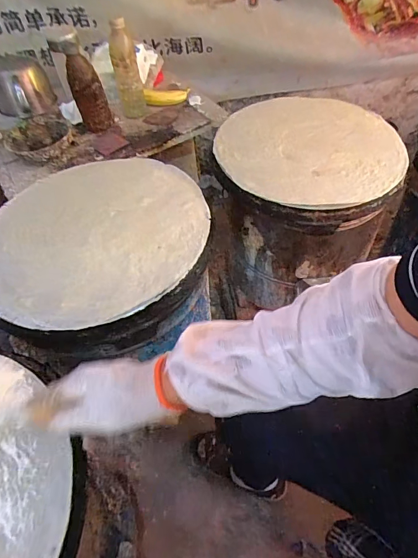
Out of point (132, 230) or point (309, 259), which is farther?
point (309, 259)

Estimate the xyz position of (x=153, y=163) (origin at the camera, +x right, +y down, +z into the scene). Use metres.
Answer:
(-0.110, -0.231, 0.758)

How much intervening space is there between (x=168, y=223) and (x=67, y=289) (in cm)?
18.8

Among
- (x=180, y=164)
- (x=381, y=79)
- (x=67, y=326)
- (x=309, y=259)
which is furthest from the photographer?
(x=381, y=79)

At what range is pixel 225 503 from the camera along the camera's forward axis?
1035 millimetres

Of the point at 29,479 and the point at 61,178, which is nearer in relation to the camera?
the point at 29,479

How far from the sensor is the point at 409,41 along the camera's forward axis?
118.8 cm

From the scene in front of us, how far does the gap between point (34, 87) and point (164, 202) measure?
57.4cm

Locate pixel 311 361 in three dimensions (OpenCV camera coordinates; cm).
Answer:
(9.8, 7.8, 36.3)

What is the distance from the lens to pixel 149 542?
3.202 feet

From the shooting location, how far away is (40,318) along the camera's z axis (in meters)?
0.561

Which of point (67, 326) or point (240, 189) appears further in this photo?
point (240, 189)

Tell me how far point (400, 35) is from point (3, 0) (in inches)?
47.78

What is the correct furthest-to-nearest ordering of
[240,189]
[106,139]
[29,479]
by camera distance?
[106,139]
[240,189]
[29,479]

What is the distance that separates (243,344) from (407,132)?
149.2cm

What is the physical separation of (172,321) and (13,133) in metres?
0.633

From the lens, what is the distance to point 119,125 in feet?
3.111

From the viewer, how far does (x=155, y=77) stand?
1.054 m

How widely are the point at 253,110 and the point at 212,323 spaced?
619 mm

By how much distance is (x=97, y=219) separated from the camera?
0.663 m

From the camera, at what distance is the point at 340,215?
67.2 centimetres

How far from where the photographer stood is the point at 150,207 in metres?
0.668

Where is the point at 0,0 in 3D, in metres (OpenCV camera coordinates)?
(-0.593, -0.797, 1.083)
